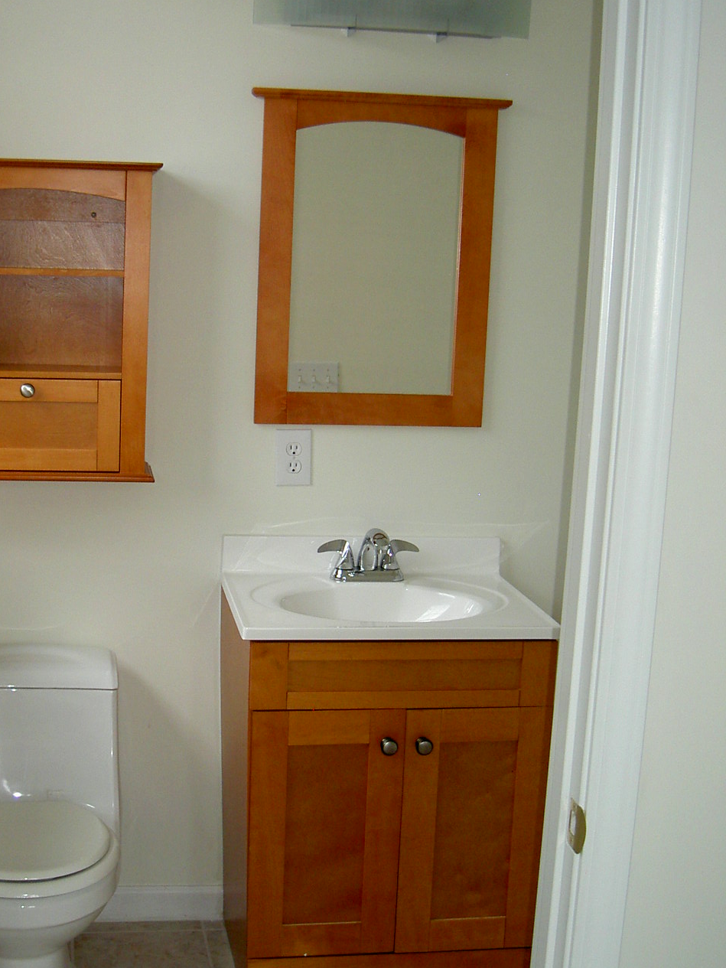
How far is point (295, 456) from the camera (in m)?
3.06
